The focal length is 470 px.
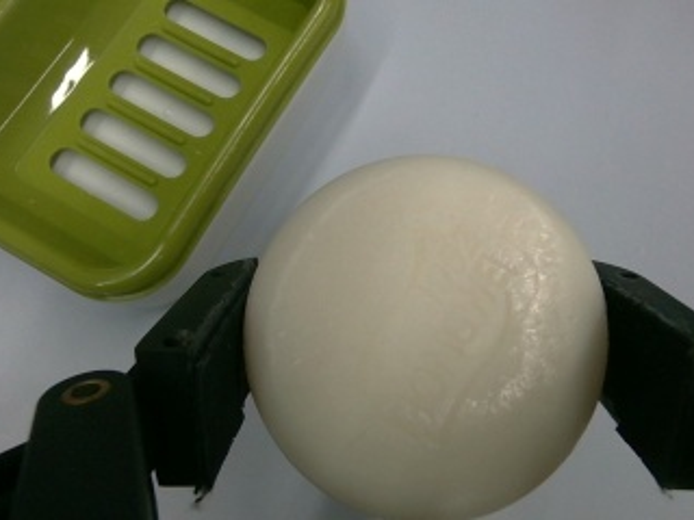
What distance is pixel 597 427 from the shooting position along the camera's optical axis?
0.520 ft

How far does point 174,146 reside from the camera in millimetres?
170

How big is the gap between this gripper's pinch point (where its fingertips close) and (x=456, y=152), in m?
0.086

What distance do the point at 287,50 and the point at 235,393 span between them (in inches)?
4.29

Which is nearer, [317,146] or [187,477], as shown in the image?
[187,477]

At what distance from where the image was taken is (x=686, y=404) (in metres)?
0.065

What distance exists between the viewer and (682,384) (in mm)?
65

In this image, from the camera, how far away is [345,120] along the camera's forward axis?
18.3cm

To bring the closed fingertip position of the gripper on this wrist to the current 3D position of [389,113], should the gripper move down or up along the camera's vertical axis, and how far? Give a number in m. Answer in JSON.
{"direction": "up", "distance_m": 0.065}

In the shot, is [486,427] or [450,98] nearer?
[486,427]

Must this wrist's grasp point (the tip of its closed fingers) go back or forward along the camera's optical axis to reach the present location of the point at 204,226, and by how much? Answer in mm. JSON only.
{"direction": "forward", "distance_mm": 27}

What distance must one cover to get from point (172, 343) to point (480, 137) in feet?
0.483

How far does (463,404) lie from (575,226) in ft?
0.418

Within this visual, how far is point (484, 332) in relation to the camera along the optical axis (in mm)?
73

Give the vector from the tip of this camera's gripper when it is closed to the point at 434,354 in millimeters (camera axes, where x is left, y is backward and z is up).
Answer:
(3, 40, -7)

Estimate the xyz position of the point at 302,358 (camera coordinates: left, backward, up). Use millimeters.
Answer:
(7, -75, -16)

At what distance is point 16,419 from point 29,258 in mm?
61

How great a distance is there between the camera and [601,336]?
0.076 metres

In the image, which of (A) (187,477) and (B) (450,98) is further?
(B) (450,98)

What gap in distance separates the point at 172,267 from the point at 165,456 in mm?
74

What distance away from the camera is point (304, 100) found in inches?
7.27

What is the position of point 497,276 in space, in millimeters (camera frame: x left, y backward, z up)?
(-24, -75, -3)

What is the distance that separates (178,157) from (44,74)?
53 millimetres

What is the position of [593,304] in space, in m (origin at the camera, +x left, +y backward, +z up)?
(-0.041, -0.076, -0.007)

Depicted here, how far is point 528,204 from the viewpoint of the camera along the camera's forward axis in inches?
3.09
